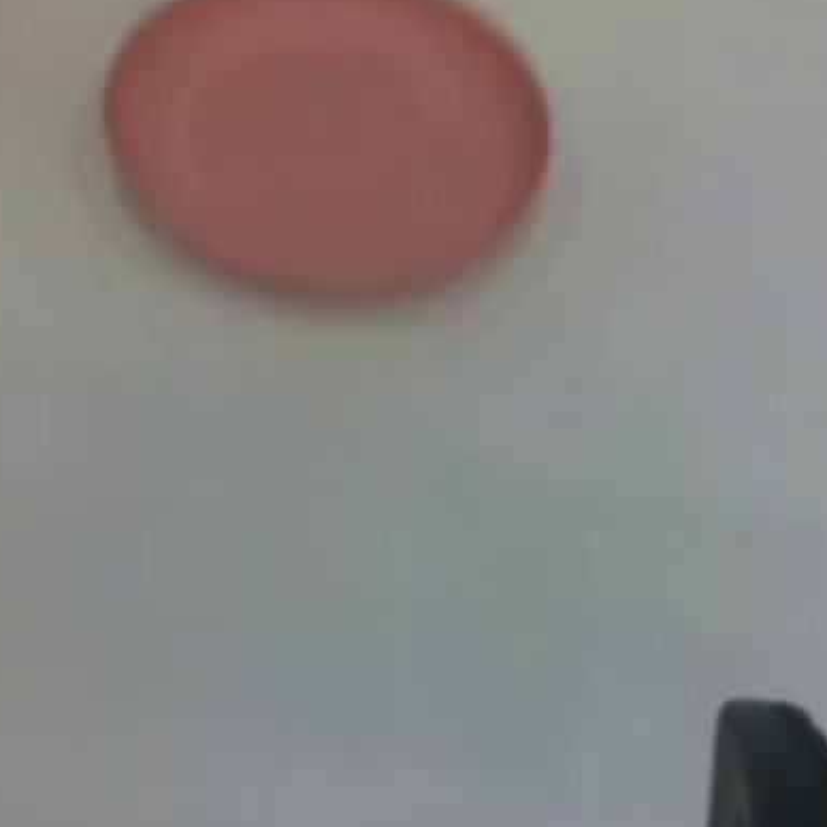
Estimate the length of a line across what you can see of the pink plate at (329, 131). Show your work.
Actual span ≈ 20.4 cm
Opposite edges: (107, 132), (548, 132)
Apparent span = 548 - 107 = 441 px
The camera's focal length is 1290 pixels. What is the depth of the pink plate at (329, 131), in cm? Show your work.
Distance = focal length · actual span / apparent span = 1290 · 20.4 / 441 = 59.7 cm
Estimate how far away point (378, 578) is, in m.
0.494
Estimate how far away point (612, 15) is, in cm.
68.2
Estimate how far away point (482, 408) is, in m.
0.541
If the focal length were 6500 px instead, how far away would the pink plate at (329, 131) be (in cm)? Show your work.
Distance = focal length · actual span / apparent span = 6500 · 20.4 / 441 = 300.7 cm
